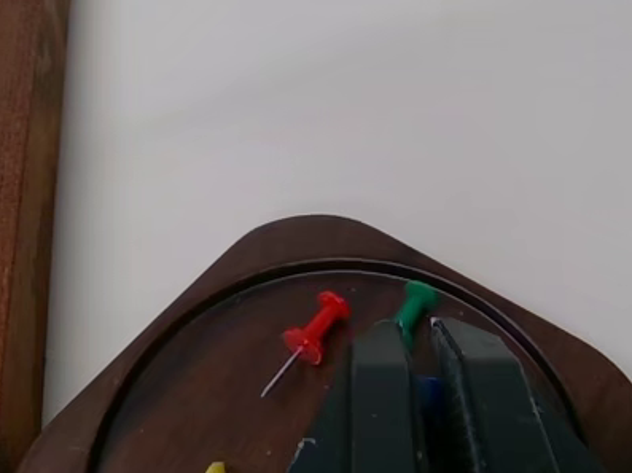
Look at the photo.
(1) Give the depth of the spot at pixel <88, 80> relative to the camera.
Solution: about 18.6 centimeters
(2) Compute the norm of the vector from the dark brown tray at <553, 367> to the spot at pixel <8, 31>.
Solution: about 16.6 centimeters
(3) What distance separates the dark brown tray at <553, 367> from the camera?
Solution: about 11.0 centimeters
